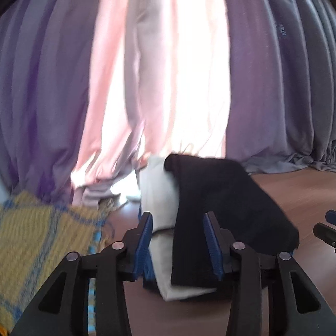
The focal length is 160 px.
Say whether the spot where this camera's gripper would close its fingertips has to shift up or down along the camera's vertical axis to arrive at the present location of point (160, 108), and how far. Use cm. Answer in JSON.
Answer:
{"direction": "up", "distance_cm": 18.0}

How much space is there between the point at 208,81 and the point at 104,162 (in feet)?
1.218

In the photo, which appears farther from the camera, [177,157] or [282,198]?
[282,198]

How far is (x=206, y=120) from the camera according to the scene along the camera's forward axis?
398 millimetres

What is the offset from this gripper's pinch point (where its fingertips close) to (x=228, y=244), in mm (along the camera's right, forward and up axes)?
(22, -55, 0)

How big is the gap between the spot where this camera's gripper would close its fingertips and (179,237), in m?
0.037

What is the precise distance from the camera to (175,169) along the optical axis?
223 mm

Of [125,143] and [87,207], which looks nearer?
[125,143]

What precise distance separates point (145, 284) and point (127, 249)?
0.254 meters

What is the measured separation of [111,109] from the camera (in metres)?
0.394

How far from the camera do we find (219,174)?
22.4cm

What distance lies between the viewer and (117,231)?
15.89 inches

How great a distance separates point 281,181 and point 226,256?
59.9cm

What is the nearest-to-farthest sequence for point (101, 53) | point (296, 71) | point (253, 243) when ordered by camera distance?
point (253, 243) < point (101, 53) < point (296, 71)

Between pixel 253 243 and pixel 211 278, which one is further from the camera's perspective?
pixel 253 243

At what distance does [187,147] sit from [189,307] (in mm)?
393

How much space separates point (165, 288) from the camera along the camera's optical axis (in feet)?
0.436

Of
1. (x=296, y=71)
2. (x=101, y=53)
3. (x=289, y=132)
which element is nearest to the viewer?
(x=101, y=53)

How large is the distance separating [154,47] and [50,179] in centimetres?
50.8

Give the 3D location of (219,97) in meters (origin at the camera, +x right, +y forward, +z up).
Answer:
(0.128, 0.360, 0.182)

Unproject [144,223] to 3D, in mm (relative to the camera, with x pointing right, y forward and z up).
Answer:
(-15, 97, -35)

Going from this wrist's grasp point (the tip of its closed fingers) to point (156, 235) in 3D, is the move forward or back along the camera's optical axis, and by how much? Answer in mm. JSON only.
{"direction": "forward", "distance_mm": 41}

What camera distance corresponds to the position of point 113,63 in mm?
320

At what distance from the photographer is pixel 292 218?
1.123 feet

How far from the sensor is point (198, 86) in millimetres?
370

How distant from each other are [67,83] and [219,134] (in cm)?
48.3

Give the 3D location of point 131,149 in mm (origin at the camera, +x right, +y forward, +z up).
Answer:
(-97, 407, 48)
